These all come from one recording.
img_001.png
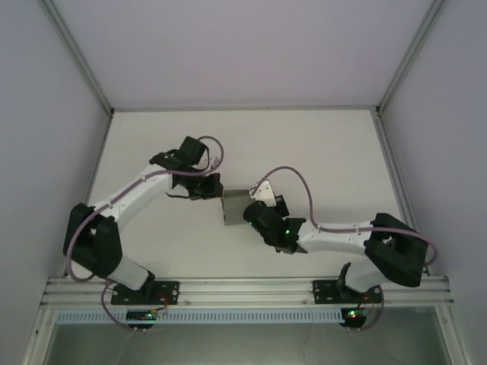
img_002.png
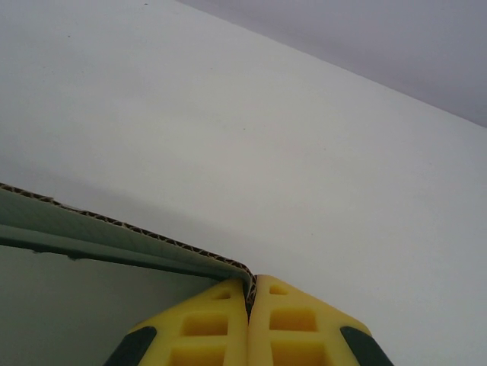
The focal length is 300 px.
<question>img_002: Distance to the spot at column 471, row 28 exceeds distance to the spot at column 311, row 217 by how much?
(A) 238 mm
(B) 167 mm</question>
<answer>B</answer>
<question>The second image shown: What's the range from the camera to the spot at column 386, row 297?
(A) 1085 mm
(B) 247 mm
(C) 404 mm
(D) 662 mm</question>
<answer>B</answer>
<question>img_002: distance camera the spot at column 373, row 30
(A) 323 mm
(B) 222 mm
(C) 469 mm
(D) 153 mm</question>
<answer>C</answer>
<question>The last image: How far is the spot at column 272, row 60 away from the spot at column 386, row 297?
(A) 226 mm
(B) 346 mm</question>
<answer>B</answer>
